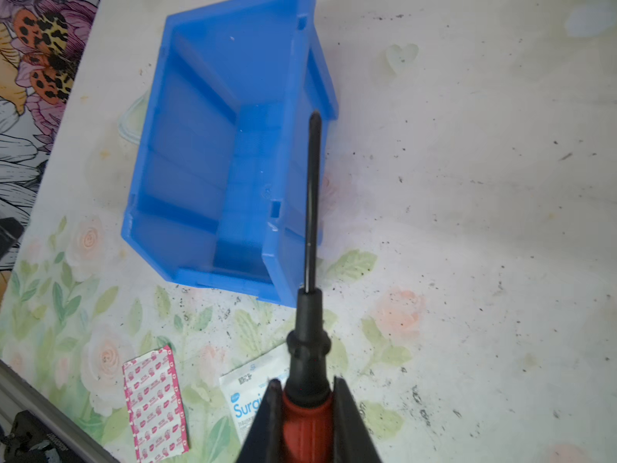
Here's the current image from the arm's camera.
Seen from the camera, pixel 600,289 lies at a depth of 201 mm.
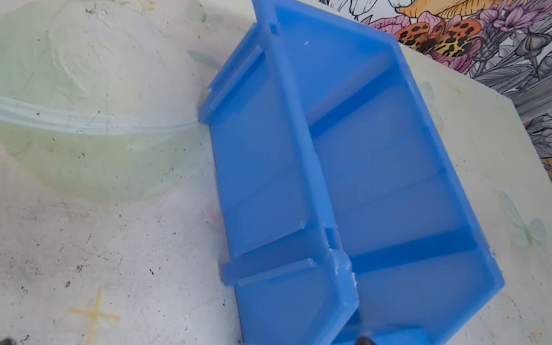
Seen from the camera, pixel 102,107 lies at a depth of 252 mm.
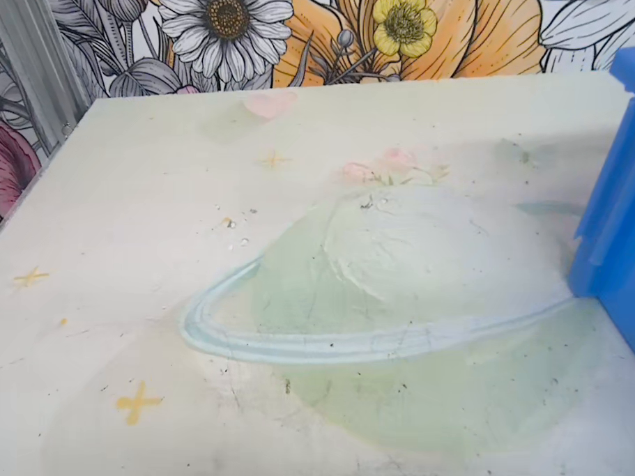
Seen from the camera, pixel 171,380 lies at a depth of 243 mm.
